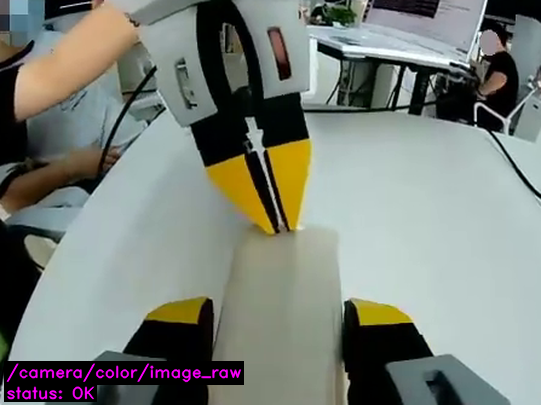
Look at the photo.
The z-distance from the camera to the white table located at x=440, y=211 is 203 mm.
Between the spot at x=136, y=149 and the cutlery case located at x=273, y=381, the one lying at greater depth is the spot at x=136, y=149.
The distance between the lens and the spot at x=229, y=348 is 93 mm.
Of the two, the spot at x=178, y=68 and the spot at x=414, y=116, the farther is the spot at x=414, y=116.
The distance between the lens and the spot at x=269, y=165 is 118 mm.
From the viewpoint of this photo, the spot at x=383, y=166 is 259 mm away.
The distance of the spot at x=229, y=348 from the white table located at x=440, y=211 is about 216 mm.
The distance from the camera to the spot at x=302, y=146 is 113 mm.
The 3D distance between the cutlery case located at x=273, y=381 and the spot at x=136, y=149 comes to 294 mm.
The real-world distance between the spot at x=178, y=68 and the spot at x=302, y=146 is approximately 71 mm.
